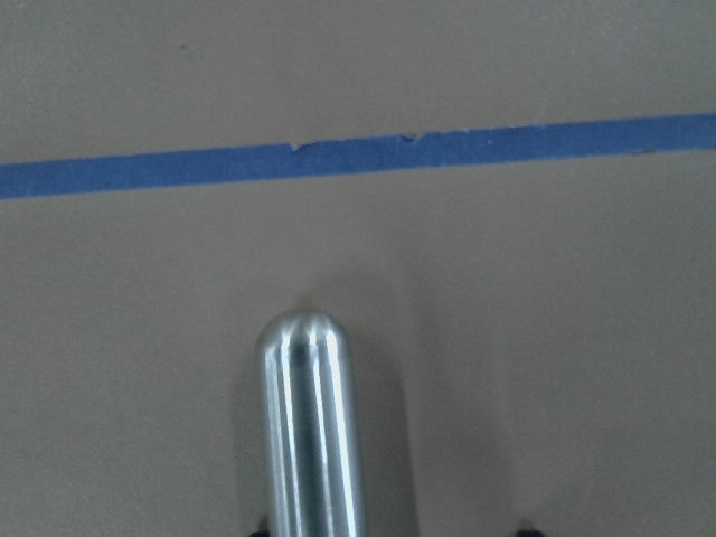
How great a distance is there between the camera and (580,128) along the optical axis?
0.15m

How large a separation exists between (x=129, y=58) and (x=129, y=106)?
0.01 m

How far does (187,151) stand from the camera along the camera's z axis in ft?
0.49

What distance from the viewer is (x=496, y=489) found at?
0.488ft

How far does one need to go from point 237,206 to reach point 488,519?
11.5cm

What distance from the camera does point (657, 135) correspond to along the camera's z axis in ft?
0.48

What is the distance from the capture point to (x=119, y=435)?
15.0 centimetres

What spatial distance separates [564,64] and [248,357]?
12.2 cm

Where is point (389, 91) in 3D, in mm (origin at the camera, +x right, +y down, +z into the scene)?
(9, -51, 147)

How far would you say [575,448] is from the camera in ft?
0.49

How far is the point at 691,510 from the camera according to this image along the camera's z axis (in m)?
0.15

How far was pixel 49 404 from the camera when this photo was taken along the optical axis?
15.0cm

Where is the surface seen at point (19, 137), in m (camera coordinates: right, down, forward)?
(-0.097, -0.039, 0.149)

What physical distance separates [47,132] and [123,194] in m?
0.03

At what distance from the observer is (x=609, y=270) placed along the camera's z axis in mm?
148

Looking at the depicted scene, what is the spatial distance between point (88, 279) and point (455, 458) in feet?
0.38

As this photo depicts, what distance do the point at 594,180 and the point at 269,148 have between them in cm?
9.3

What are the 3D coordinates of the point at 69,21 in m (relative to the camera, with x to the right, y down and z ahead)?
(-0.083, -0.072, 0.148)
